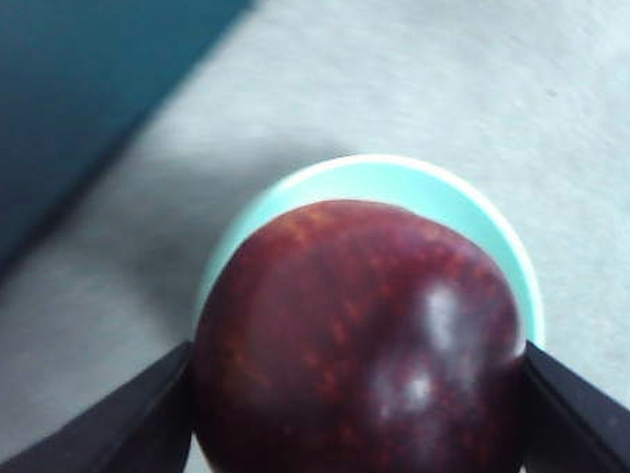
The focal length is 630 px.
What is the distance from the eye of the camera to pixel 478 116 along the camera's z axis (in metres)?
0.314

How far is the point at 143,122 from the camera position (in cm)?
28.2

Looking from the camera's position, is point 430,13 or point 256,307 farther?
point 430,13

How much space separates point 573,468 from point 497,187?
0.228m

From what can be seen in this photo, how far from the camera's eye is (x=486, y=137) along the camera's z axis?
312 millimetres

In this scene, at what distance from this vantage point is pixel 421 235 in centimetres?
10.3

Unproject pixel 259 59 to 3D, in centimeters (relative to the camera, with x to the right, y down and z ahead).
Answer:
(-2.7, -8.5, 30.1)

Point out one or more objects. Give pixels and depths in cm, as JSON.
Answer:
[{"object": "plum", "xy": [359, 373], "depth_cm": 9.0}]

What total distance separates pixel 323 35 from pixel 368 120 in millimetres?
49

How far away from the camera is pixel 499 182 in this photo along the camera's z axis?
0.306 meters

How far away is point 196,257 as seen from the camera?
273 millimetres

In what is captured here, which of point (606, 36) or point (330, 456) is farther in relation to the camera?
point (606, 36)

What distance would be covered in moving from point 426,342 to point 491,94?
25.5cm

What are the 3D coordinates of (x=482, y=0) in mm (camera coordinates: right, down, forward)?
(90, -127, 332)

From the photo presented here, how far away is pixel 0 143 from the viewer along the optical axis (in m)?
0.270

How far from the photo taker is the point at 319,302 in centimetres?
9.4

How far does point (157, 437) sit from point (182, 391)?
0.033ft

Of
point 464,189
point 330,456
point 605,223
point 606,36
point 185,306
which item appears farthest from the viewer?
point 606,36
